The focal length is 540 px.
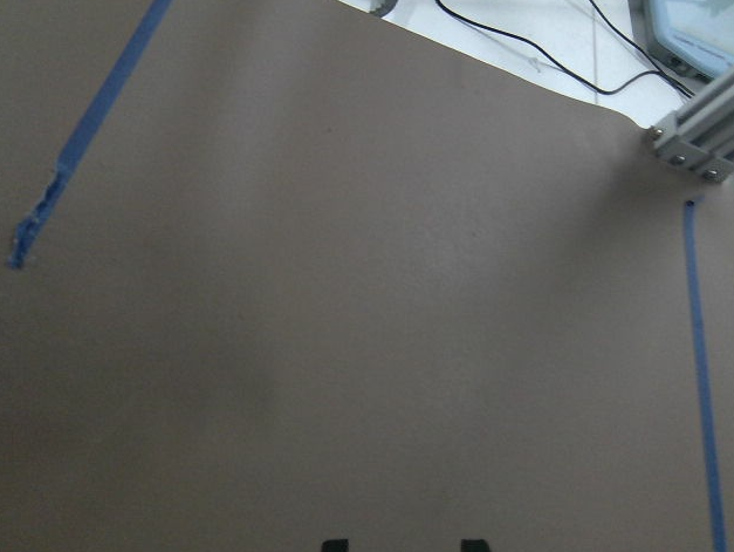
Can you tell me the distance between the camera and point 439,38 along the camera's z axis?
22.59 inches

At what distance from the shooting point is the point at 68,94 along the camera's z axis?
0.287 meters

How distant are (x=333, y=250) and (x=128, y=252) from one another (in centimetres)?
10.3

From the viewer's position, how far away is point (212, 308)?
264mm

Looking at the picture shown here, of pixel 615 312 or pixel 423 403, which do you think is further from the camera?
pixel 615 312

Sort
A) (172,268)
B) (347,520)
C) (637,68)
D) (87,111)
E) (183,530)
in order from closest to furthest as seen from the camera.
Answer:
(183,530), (347,520), (172,268), (87,111), (637,68)

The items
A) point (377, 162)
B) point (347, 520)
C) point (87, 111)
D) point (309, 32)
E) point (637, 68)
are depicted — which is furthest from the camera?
point (637, 68)

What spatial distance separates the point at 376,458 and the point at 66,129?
0.746 ft

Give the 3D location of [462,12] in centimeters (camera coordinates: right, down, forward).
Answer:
(10.6, -29.2, 60.5)

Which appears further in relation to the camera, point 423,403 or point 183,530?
point 423,403

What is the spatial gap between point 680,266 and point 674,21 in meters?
0.471

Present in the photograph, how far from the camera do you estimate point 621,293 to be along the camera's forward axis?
0.357m

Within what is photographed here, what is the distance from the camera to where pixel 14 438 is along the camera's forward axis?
0.216m

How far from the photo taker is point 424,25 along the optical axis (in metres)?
0.574

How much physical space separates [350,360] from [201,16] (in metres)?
0.233

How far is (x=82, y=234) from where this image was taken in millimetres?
259

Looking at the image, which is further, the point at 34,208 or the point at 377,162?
the point at 377,162

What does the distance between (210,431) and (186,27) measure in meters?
0.241

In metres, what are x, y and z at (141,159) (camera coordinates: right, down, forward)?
(-0.118, -0.061, 0.285)

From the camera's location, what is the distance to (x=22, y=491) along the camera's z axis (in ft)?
0.688

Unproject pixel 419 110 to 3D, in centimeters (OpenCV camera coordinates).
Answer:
(3.5, -11.1, 36.7)

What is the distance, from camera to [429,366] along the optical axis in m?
0.289

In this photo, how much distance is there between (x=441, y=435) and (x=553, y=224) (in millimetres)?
169
